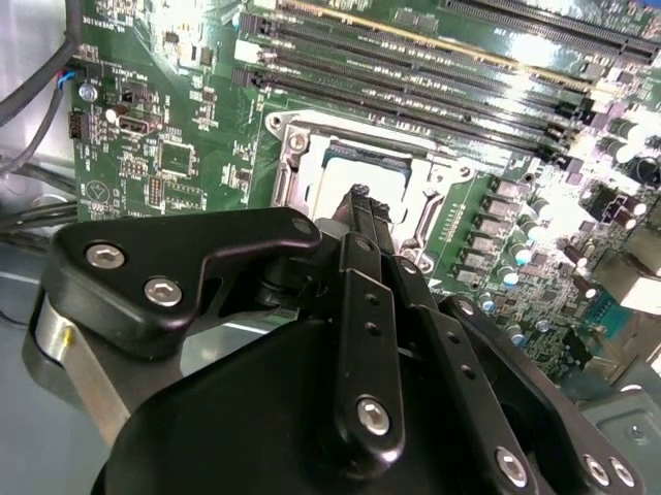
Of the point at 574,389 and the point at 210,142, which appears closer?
the point at 210,142

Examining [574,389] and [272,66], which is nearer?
[272,66]

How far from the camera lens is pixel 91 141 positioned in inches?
7.90

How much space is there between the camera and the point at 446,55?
17.4cm

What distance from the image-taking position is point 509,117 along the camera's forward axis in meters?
0.184

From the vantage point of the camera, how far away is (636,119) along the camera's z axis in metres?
0.186

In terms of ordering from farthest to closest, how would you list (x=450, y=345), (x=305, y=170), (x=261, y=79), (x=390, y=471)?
(x=305, y=170) > (x=261, y=79) > (x=450, y=345) > (x=390, y=471)

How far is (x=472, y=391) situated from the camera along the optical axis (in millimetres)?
77

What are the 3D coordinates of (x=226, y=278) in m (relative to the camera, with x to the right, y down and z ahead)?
(-0.023, 0.008, 0.094)

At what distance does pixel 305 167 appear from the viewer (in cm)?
19.5

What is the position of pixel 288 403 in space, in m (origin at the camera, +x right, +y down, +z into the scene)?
(-0.007, 0.026, 0.067)

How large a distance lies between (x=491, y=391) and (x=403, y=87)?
0.459ft

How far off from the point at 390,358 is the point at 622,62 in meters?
0.179

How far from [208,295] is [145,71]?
14.0 centimetres

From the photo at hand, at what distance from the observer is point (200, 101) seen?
18.9 cm

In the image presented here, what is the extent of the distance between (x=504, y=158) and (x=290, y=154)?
0.336ft

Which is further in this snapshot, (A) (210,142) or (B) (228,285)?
(A) (210,142)

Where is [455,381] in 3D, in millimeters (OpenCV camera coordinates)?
(24, 26, 78)

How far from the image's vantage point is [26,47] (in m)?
0.192

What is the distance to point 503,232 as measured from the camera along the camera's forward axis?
0.702ft

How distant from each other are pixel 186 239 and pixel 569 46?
0.175 m

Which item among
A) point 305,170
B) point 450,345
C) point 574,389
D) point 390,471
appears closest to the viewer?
point 390,471

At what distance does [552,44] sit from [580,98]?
2.7 cm
